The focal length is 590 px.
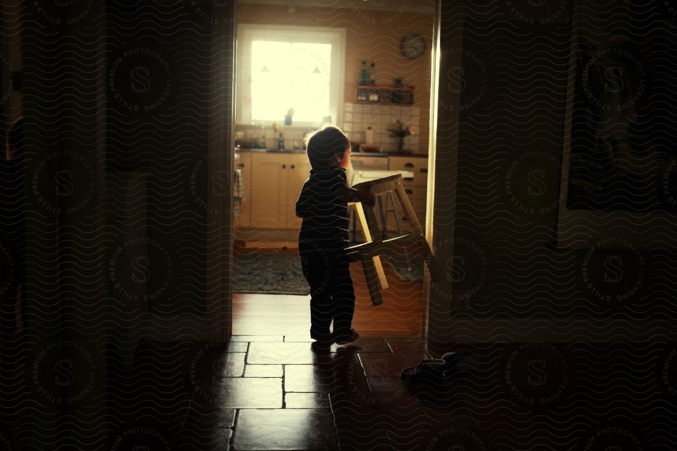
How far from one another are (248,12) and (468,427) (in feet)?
13.3

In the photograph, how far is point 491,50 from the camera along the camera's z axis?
7.80 feet

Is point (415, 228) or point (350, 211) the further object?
point (350, 211)

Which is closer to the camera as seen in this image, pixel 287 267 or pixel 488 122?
pixel 488 122

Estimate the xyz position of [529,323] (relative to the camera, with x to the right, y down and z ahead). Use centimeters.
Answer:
(80, 41, 251)

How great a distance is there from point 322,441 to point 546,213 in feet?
4.64

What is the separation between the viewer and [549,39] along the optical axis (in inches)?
94.4

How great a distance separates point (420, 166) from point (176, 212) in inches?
105

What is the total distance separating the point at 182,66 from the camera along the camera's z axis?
2301mm

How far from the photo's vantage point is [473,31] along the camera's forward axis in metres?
2.36

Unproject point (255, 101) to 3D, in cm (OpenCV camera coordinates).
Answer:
(-69, -103, 493)

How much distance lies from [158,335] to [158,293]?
17cm

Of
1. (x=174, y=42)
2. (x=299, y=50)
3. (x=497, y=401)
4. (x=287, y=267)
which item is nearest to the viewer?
(x=497, y=401)

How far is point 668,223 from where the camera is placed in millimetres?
2502

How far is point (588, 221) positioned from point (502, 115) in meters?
0.58

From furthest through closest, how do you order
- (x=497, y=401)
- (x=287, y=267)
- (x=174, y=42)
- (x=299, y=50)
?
(x=299, y=50), (x=287, y=267), (x=174, y=42), (x=497, y=401)

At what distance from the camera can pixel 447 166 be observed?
7.87ft

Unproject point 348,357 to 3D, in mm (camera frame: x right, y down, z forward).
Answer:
(37, 503, 2264)

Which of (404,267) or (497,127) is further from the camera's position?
(404,267)

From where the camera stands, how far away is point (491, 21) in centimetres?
236

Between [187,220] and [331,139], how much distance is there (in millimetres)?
664

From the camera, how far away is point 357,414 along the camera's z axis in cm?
179

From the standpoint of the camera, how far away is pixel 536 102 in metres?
2.43
